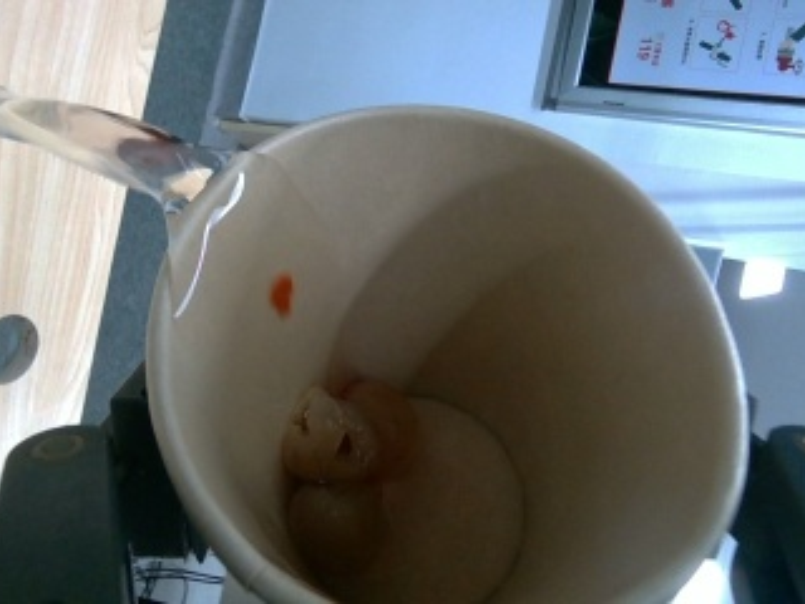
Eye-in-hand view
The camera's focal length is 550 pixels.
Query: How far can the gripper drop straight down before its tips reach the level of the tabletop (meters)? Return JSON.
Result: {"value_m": 0.303}
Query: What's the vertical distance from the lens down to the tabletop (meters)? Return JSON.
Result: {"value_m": 0.323}
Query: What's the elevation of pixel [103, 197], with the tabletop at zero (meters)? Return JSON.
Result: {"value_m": 0.000}
